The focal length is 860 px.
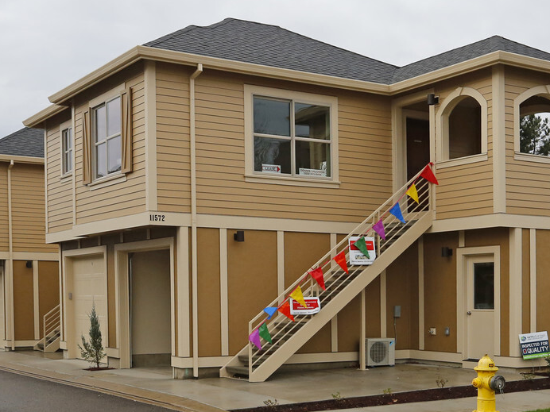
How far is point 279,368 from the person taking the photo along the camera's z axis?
16659mm

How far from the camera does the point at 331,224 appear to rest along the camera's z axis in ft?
58.7

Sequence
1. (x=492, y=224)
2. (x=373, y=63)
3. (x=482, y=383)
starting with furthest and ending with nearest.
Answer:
(x=373, y=63), (x=492, y=224), (x=482, y=383)

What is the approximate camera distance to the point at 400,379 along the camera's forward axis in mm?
15892

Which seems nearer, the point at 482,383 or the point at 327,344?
the point at 482,383

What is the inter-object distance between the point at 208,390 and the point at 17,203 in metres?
13.6

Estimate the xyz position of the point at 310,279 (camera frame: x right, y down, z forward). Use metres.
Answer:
(0.68, 1.42, 17.03)

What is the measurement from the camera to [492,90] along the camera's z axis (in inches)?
655

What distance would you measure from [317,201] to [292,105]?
2017 mm

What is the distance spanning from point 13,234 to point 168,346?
8880 millimetres

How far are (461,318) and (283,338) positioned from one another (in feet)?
12.5

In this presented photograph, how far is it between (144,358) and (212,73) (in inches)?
250

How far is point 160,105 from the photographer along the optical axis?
51.5ft

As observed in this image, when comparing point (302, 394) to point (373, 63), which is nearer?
point (302, 394)

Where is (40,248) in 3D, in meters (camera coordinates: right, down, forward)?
(-7.11, 1.28, 25.83)

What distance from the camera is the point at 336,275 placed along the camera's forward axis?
676 inches

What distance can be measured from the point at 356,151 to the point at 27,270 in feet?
39.7

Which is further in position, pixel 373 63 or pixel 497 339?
pixel 373 63

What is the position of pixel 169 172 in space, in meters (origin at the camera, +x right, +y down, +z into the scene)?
(-1.94, -0.61, 15.79)

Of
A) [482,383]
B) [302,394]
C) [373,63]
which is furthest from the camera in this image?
[373,63]

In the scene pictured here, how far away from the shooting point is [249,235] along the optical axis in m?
16.7

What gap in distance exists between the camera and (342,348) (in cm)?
1763

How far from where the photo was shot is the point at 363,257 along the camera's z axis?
658 inches
